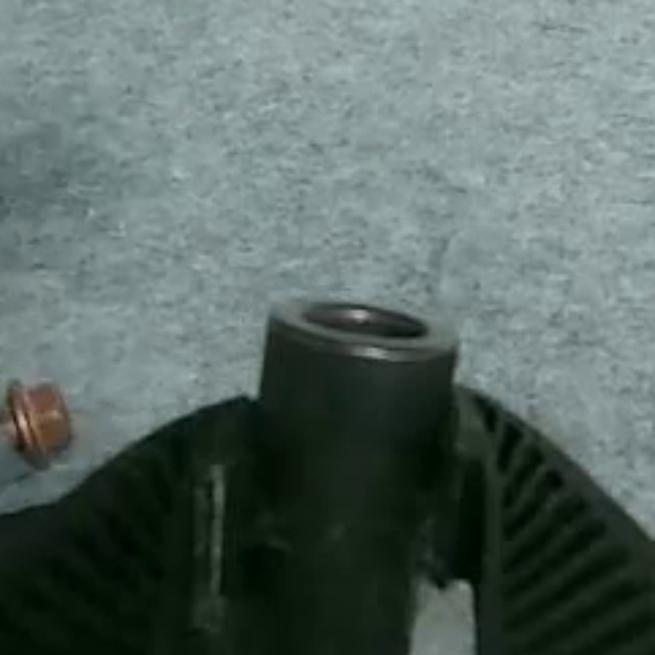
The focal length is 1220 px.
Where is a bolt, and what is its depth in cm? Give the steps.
Pixel: (36, 417)
Opposite edges: (24, 383), (49, 460)
Apparent span = √((49 − 24)² + (460 − 383)²) = 81 px
Actual span ≈ 1.7 cm
Distance from the camera = focal length × actual span / apparent span = 1220 × 1.7 / 81 = 25.6 cm
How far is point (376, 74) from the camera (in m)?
0.377
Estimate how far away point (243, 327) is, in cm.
28.7
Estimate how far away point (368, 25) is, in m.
0.400
